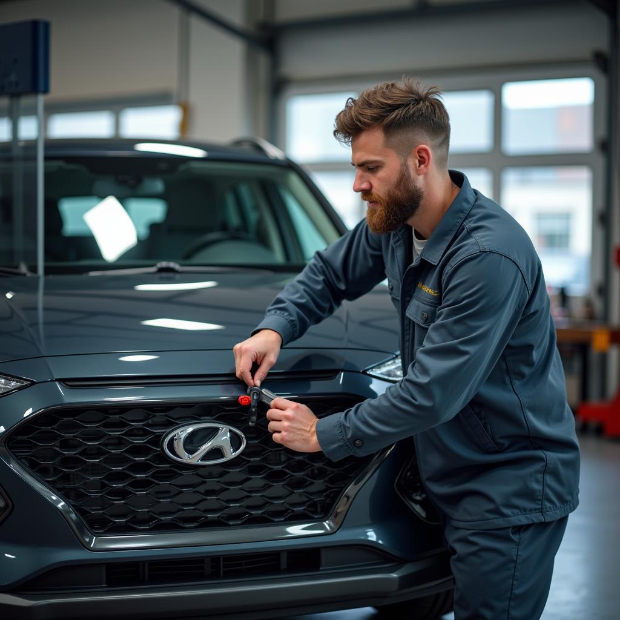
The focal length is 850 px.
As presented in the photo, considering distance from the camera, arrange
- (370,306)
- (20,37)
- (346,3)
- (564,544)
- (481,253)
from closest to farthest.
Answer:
(481,253) < (370,306) < (20,37) < (564,544) < (346,3)

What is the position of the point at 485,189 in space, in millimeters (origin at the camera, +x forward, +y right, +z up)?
(8211, 1699, 1161)

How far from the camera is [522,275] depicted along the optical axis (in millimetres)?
1789

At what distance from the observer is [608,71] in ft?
24.3

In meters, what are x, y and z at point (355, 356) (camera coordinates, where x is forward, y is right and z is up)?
(2.04, 0.11, -0.11)

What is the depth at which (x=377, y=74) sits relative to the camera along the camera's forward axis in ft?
28.0

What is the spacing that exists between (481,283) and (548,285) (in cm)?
643

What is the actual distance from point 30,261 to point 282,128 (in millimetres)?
6643

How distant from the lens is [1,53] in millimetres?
3150

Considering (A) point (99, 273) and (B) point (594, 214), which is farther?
(B) point (594, 214)

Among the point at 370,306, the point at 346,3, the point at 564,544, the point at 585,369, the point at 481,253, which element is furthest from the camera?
the point at 346,3

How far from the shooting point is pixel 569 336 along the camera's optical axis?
255 inches

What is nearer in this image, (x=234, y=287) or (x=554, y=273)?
(x=234, y=287)

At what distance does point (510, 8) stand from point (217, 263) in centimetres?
596

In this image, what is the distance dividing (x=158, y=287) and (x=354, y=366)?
2.20 ft

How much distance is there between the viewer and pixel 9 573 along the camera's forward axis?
1742 mm

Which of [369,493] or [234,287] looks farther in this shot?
[234,287]

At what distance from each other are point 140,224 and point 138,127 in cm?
746

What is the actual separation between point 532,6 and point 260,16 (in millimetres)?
2898

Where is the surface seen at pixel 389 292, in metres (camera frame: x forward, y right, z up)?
(2.43, 0.23, 0.05)

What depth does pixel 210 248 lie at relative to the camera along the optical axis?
121 inches

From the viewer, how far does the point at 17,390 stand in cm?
177

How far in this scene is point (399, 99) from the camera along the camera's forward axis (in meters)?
1.86
